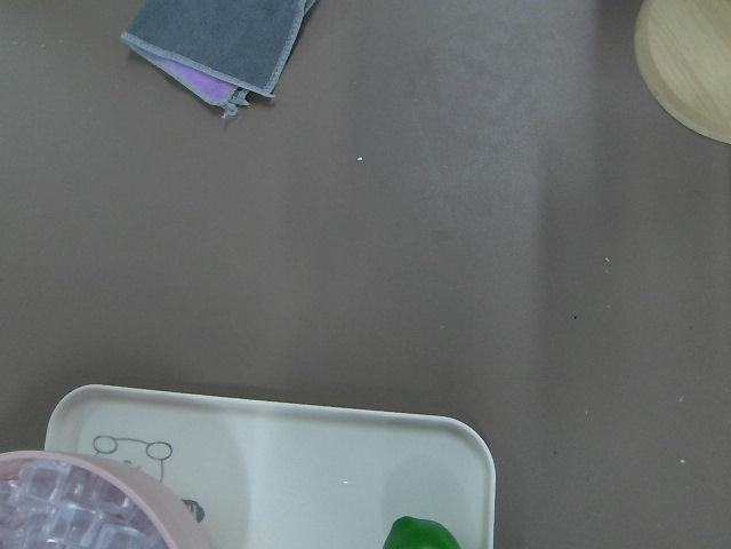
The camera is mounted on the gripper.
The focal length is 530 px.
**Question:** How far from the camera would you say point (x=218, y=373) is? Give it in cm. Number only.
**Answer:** 37.3

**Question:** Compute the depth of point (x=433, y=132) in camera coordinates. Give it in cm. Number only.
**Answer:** 37.9

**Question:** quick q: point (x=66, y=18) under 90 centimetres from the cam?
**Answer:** yes

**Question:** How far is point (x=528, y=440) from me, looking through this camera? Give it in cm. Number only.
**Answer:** 33.7

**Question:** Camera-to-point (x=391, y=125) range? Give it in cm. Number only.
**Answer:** 38.5

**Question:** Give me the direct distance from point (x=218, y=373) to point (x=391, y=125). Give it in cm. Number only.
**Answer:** 21.7

